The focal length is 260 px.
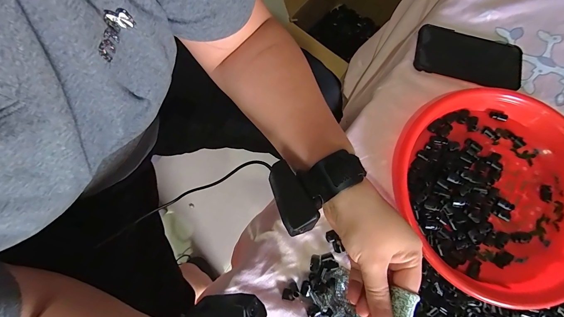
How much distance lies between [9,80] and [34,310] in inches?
8.58

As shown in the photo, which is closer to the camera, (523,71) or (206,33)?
(206,33)

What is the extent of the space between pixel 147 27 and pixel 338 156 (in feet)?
0.621

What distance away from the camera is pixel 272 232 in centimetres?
32.3

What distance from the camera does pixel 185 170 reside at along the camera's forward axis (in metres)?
0.826

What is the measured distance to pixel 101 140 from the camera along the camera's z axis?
24.2cm

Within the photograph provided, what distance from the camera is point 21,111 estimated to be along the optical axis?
175 mm

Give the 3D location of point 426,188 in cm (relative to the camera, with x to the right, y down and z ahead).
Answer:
(18.1, 3.8, 32.8)

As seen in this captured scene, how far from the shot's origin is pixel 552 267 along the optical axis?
0.316 metres

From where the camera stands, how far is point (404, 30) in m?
0.492

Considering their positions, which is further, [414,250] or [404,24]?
[404,24]

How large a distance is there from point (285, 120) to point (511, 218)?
0.310 meters

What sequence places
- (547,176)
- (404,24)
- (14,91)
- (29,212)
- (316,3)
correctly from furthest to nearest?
1. (316,3)
2. (404,24)
3. (547,176)
4. (29,212)
5. (14,91)

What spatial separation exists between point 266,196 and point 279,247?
474mm

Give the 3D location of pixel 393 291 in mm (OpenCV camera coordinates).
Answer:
(101, 121, 238)

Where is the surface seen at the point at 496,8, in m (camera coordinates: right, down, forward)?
(0.322, -0.224, 0.394)

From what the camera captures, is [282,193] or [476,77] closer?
[282,193]

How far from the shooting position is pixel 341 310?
29.9cm

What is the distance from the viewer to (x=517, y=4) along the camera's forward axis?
0.397 meters

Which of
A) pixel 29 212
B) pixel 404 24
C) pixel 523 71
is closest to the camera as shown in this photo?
pixel 29 212

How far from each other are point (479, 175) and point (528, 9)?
281 mm

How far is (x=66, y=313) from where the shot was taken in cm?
25.0

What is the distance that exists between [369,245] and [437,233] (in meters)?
0.149
